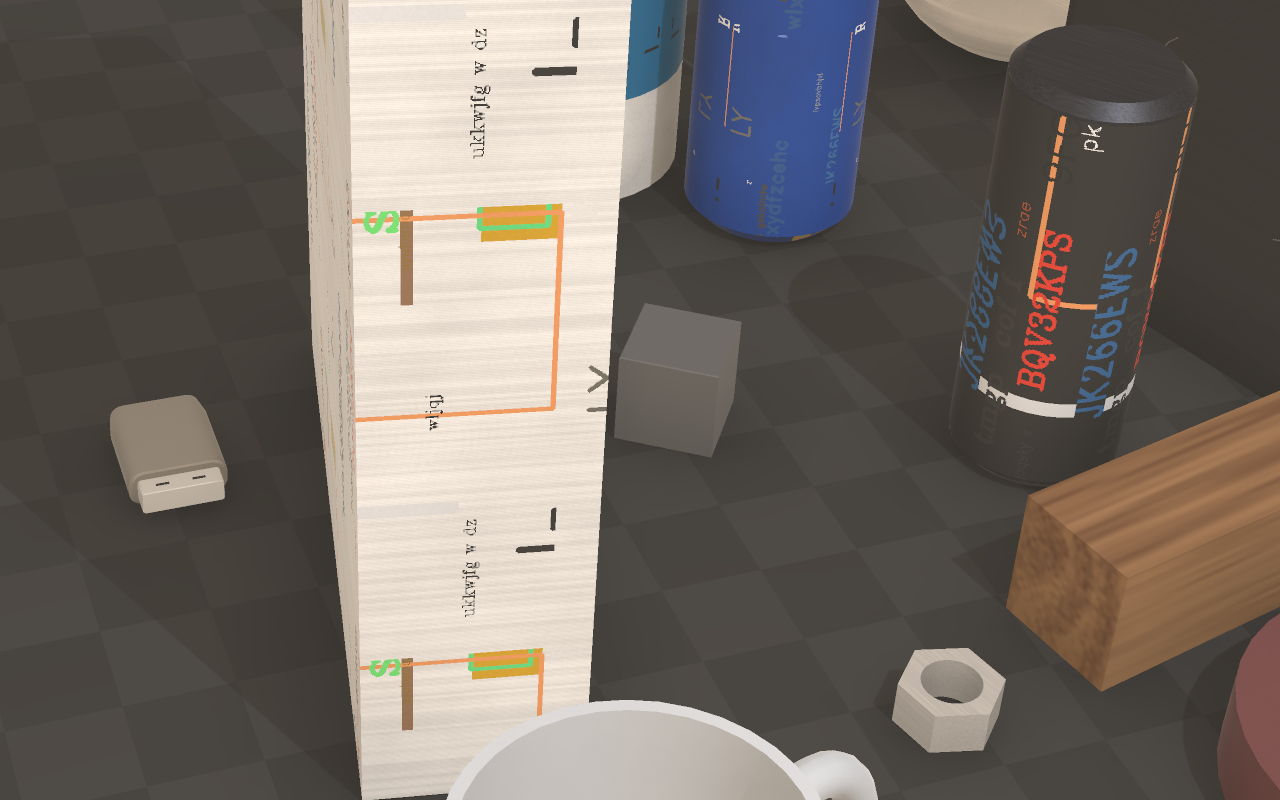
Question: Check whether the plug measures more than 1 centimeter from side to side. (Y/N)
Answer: Y.

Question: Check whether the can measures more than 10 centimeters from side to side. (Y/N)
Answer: N.

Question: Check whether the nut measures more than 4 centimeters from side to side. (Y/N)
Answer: N.

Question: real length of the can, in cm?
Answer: Approx. 13.9 centimeters.

